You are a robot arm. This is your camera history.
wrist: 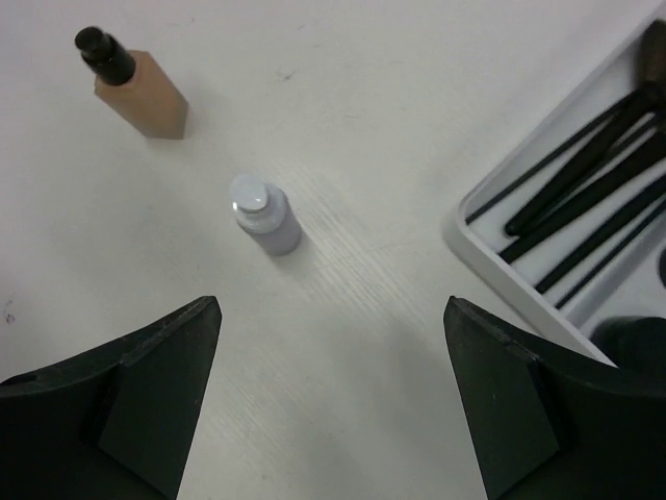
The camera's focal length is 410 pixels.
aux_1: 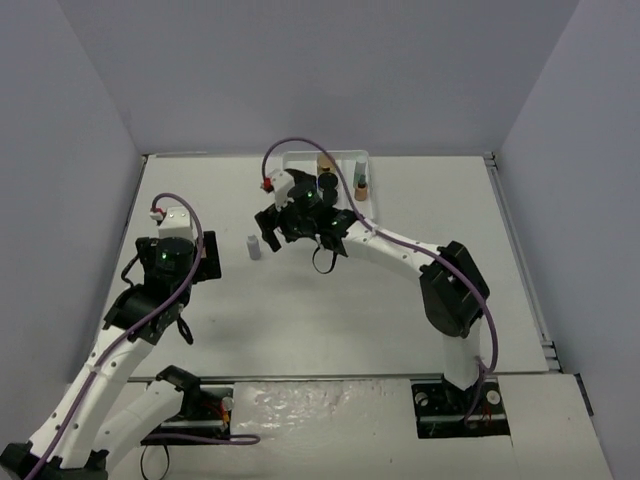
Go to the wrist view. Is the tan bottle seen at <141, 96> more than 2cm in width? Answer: Yep.
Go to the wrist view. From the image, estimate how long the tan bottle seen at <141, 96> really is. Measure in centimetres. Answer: 9.3
